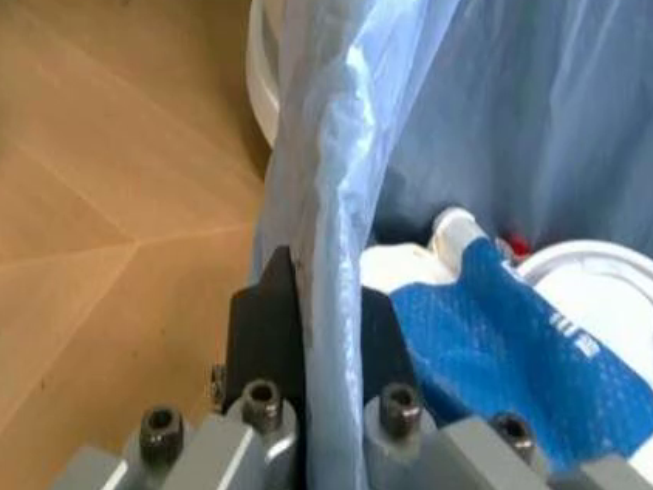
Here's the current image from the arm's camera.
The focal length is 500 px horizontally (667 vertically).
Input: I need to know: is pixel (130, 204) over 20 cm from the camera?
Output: yep
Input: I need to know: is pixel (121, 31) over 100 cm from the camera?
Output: nope
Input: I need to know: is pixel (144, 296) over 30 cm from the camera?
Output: yep
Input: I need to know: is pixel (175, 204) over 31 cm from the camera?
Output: yep
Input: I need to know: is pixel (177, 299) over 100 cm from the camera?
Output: nope
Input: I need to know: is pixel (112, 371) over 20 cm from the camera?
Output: yep
